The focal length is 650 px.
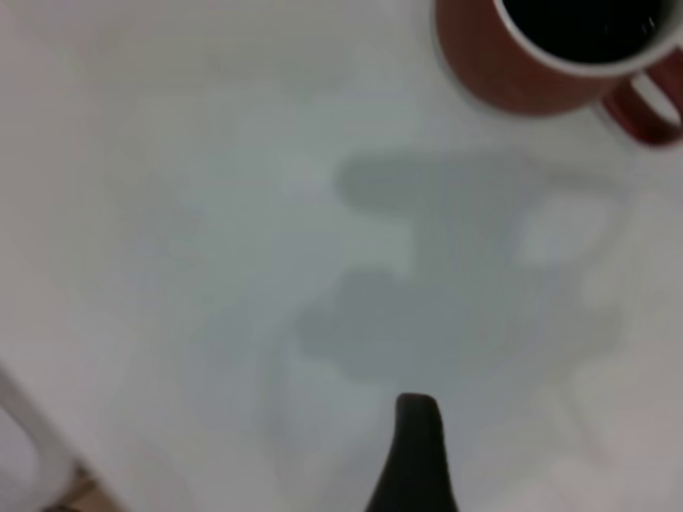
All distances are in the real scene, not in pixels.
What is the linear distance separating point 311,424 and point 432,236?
0.114 m

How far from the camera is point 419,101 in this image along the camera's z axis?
1.039ft

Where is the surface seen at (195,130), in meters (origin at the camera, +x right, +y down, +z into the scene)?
(-0.068, -0.064, 0.317)

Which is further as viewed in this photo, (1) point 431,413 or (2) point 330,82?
(2) point 330,82

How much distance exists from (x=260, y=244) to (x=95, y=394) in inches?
4.44

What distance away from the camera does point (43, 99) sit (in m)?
0.315

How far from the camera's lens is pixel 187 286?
12.77 inches

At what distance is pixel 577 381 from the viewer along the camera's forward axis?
0.331 metres

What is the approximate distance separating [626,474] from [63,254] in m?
0.306

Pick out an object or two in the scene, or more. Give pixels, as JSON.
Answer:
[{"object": "cup", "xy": [534, 64]}]

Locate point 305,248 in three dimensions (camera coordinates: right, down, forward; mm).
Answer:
(-15, -7, 323)

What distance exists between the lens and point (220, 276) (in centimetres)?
32.4

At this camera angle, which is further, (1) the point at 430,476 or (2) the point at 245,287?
(2) the point at 245,287

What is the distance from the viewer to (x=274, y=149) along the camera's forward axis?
31.8 cm

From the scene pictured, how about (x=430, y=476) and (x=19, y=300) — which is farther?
(x=19, y=300)

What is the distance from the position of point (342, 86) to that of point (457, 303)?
0.121m

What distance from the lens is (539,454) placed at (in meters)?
0.335

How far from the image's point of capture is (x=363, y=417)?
0.332m
